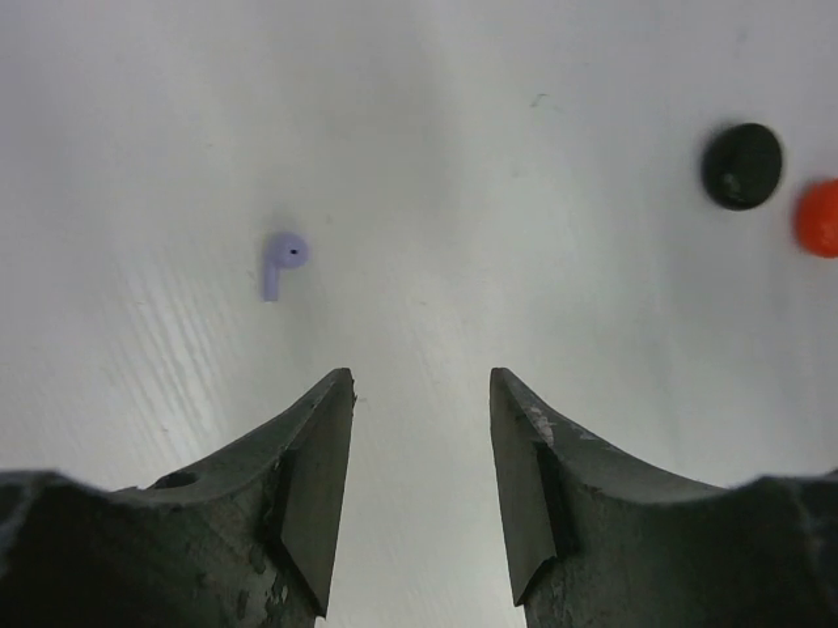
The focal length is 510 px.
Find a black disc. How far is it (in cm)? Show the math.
Location: (743, 160)
Edge pixels: (742, 124), (742, 209)
Size in the image = 209 - 124 = 85 px
Real size ≈ 4.7 cm
Distance = focal length * real size / size in the image = 510 * 4.7 / 85 = 28.2 cm
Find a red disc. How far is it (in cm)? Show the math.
Location: (816, 221)
Edge pixels: (816, 185), (816, 254)
Size in the image = 254 - 185 = 69 px
Real size ≈ 4.3 cm
Distance = focal length * real size / size in the image = 510 * 4.3 / 69 = 31.8 cm
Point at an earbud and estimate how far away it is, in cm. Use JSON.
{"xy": [286, 251], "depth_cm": 22.7}
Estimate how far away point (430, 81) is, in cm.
24.3
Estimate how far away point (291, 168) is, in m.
0.230
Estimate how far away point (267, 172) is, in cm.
22.8
